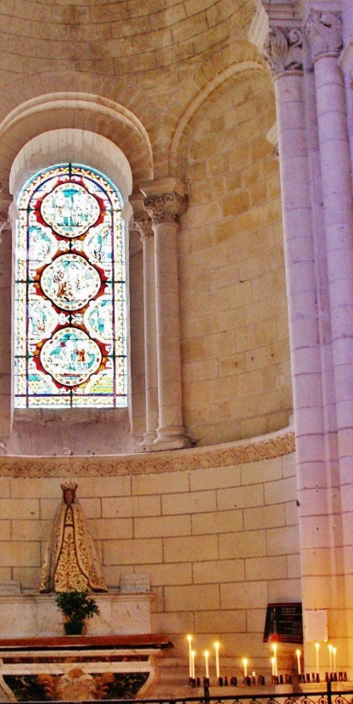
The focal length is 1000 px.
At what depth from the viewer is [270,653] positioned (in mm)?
14709

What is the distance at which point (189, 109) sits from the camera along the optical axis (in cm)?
1843

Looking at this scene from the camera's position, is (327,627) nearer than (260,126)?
Yes

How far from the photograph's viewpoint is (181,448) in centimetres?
1680

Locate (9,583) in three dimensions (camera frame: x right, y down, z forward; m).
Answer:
(-2.68, 3.71, 15.88)

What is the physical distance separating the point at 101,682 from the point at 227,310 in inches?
282

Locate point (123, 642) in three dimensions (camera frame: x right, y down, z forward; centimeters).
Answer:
(-68, 374, 1270)

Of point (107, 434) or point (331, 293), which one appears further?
point (107, 434)

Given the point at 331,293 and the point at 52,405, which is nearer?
the point at 331,293

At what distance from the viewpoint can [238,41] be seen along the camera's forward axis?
1765 cm

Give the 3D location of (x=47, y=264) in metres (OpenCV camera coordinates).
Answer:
(-2.45, -1.65, 19.05)

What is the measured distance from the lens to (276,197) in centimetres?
1723

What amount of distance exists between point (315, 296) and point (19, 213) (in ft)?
25.9

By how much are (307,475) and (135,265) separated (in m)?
7.41

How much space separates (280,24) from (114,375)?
7.07 metres

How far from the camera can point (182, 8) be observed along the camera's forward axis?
18263 mm

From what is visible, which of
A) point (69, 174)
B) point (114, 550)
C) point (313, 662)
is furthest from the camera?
point (69, 174)

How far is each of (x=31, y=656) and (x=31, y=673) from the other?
217mm

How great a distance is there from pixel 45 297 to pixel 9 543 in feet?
16.1

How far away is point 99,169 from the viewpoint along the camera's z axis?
19887 millimetres

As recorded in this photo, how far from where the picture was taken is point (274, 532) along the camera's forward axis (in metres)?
15.4

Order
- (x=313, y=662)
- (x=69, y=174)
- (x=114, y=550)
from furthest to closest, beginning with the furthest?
(x=69, y=174)
(x=114, y=550)
(x=313, y=662)

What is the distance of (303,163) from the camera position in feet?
45.3
